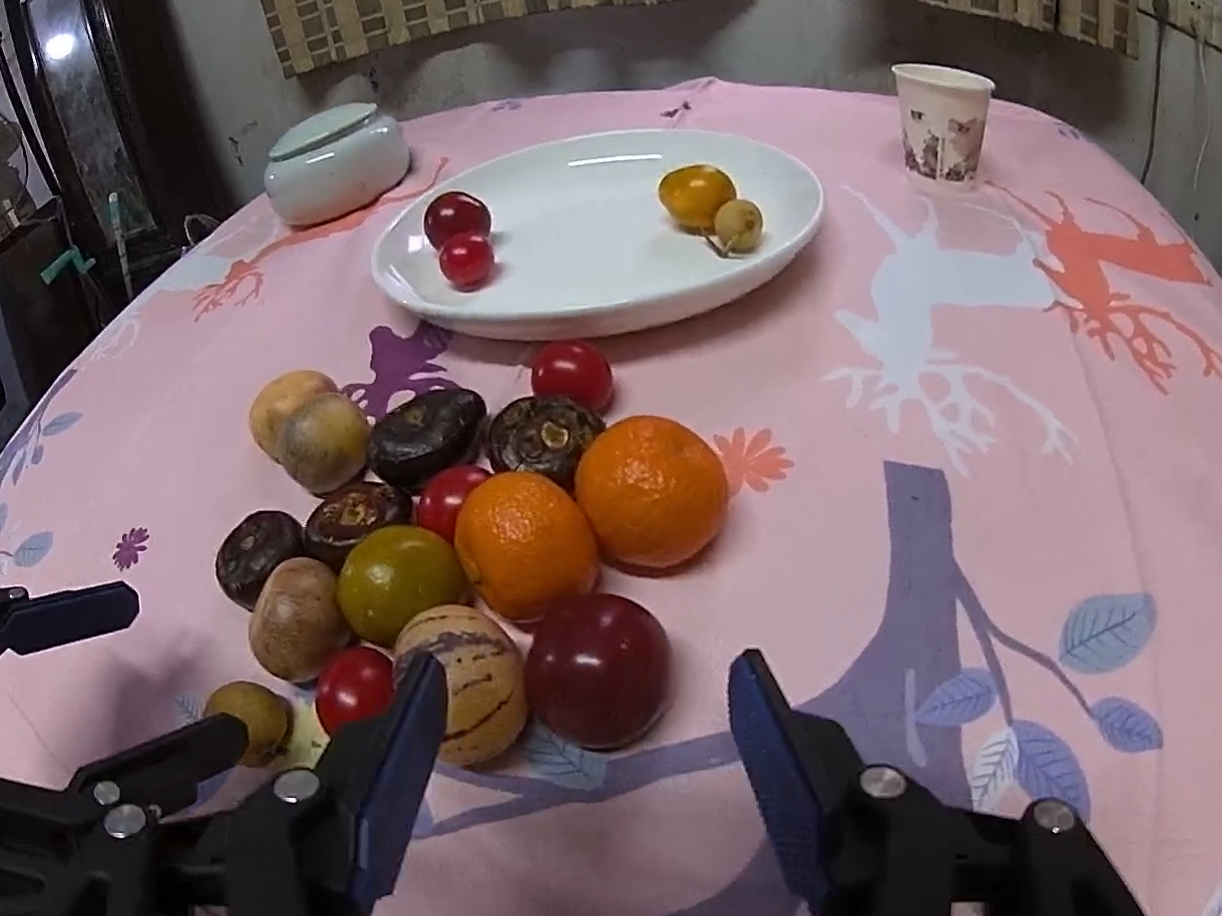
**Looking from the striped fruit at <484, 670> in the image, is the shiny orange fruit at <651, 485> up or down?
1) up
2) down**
1

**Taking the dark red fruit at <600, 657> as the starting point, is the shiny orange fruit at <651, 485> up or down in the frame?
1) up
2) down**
1

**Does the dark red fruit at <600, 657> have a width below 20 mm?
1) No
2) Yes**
1

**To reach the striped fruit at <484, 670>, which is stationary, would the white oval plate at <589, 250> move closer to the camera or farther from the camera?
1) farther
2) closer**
2

